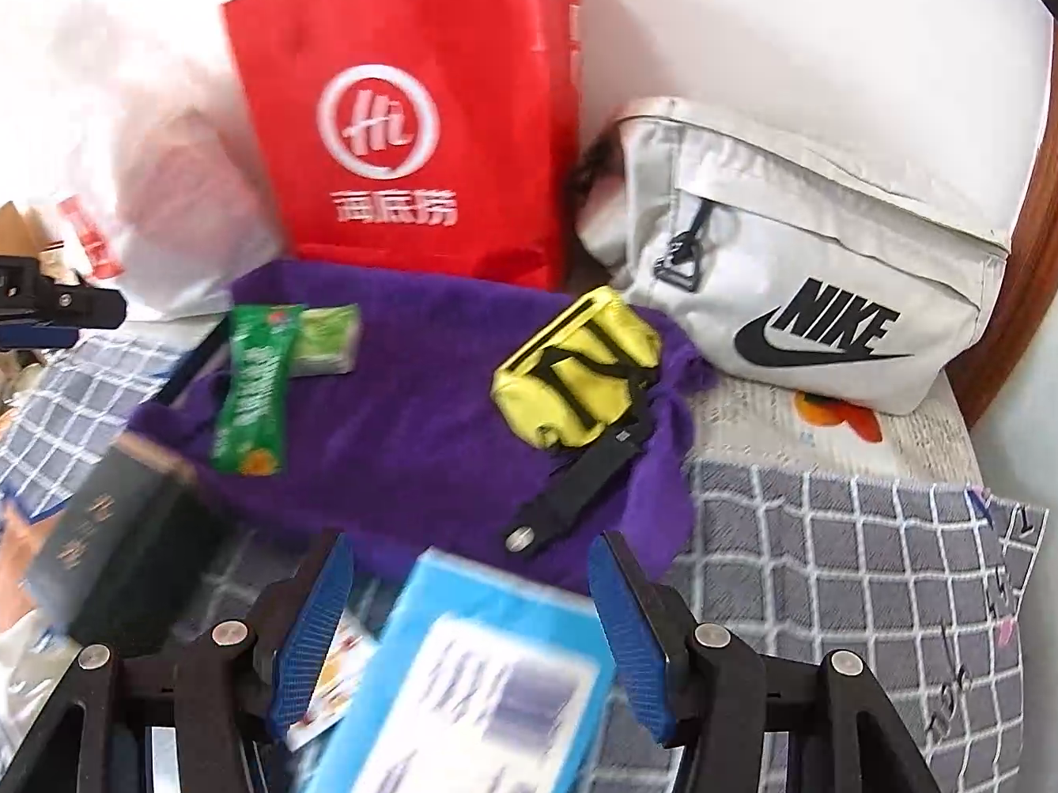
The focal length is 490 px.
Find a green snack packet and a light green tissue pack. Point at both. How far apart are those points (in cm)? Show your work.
Green snack packet: at (252, 390), depth: about 30.9 cm
Light green tissue pack: at (327, 339), depth: about 32.8 cm
Gap in the image plane: about 6.1 cm
Depth gap = 32.8 - 30.9 = 1.9 cm
Total distance = sqrt(gap in the image plane^2 + depth gap^2) = sqrt(6.1^2 + 1.9^2) = 6.4 cm
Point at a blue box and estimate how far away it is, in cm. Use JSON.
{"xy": [462, 746], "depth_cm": 14.1}
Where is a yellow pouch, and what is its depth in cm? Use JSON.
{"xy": [580, 367], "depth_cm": 27.4}
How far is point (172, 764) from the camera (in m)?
0.171
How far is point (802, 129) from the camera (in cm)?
28.0
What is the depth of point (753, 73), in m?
0.264
